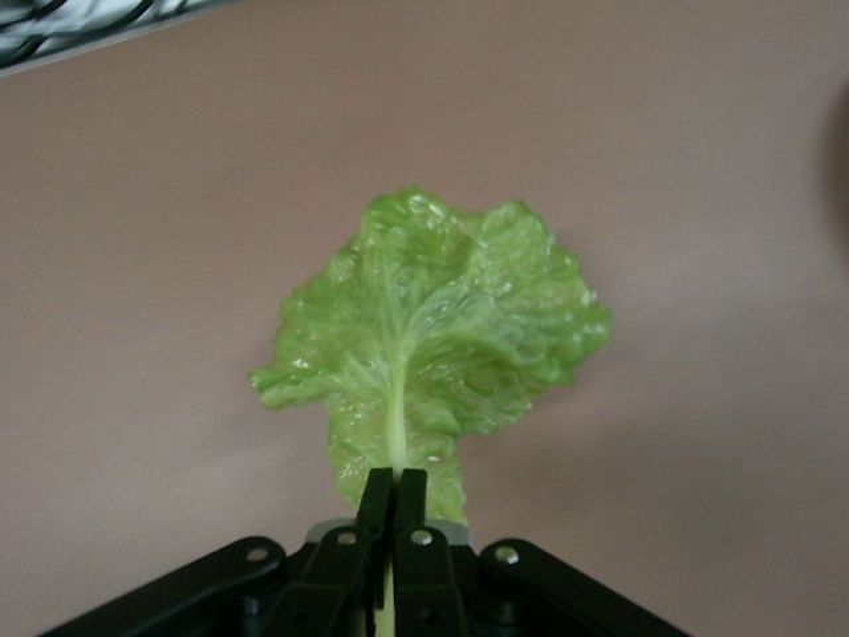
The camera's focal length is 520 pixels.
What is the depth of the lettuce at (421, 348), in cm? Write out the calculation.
Physical size: about 12.6 cm
Edges: (332, 462), (531, 212)
Size in pixels = sqrt((531 - 332)^2 + (462 - 212)^2) = 320 px
Depth = focal length * physical size / size in pixels = 520 * 12.6 / 320 = 20.5 cm
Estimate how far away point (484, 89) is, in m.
0.30
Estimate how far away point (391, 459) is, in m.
0.17
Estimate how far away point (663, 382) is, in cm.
26.5
